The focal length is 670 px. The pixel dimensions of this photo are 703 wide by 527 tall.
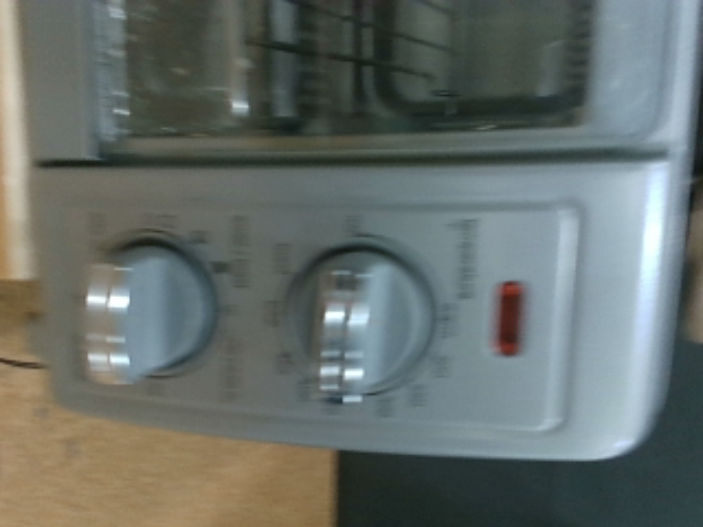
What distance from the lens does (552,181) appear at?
163 millimetres

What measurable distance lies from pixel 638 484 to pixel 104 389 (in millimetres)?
417

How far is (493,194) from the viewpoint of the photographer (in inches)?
6.54

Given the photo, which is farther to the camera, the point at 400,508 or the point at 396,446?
the point at 400,508

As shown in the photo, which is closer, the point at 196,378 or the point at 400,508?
the point at 196,378

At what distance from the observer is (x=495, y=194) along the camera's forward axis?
166mm

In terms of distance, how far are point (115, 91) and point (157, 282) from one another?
63mm

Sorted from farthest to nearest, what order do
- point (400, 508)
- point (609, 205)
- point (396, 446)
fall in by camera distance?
1. point (400, 508)
2. point (396, 446)
3. point (609, 205)

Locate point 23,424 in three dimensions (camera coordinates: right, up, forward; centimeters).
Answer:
(-14.7, -7.1, 29.3)

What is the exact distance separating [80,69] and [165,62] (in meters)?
0.025

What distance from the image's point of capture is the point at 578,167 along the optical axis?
16.1 cm

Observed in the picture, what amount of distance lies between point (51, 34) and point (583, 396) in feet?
0.588

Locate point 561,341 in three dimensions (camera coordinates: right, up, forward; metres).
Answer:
(0.050, -0.020, 0.170)

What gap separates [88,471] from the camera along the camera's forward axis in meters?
0.332

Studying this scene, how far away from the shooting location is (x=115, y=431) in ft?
1.135

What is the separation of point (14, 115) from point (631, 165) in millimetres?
170

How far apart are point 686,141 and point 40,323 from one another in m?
0.204

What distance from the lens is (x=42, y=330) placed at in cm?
21.0

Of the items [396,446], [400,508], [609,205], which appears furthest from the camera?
[400,508]

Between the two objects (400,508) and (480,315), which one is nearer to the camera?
(480,315)

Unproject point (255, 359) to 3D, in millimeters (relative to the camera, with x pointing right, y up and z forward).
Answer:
(-29, -27, 186)

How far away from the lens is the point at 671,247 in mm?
166

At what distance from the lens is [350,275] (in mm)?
161
